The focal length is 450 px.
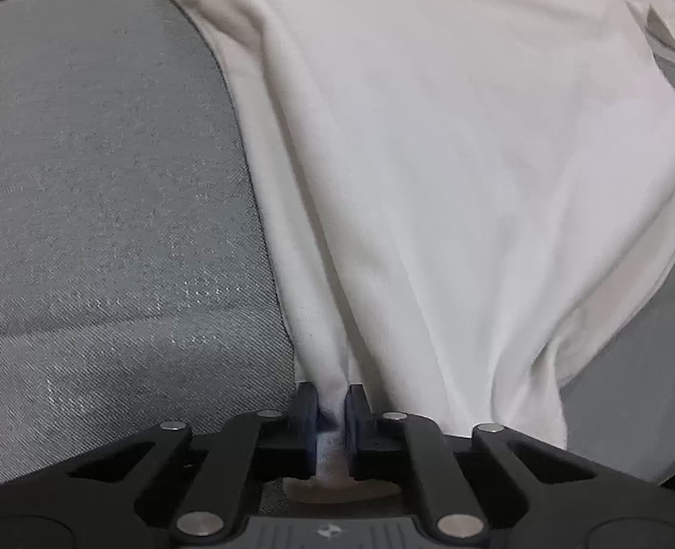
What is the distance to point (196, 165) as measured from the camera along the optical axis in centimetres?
17.4

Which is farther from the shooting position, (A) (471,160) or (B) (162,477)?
(A) (471,160)

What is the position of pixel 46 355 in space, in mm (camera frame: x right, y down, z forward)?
(-111, 30, 142)

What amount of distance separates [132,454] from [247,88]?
0.153m

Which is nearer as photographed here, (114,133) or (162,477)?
(162,477)

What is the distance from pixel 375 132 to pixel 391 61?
4.7 cm

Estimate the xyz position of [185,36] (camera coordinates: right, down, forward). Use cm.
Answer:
(-7.4, -11.7, 18.6)

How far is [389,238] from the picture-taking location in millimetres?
160

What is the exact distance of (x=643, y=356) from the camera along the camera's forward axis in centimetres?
21.0

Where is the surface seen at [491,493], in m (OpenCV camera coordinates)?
(0.031, 0.044, 0.078)

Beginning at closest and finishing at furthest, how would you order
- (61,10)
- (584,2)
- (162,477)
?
1. (162,477)
2. (61,10)
3. (584,2)

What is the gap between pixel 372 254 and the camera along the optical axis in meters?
0.155

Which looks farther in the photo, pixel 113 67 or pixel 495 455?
pixel 113 67

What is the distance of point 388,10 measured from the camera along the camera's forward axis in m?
0.204

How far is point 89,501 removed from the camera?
5.9 cm

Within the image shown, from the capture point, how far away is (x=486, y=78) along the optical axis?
0.206m

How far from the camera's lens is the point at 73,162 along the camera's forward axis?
0.161 metres

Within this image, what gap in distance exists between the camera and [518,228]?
0.180 metres

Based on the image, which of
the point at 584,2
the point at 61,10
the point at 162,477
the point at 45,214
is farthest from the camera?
the point at 584,2

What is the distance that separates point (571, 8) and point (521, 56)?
0.357 ft

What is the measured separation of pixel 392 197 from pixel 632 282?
15.5 centimetres

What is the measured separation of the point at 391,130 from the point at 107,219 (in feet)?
0.399

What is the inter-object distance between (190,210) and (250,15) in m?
0.095
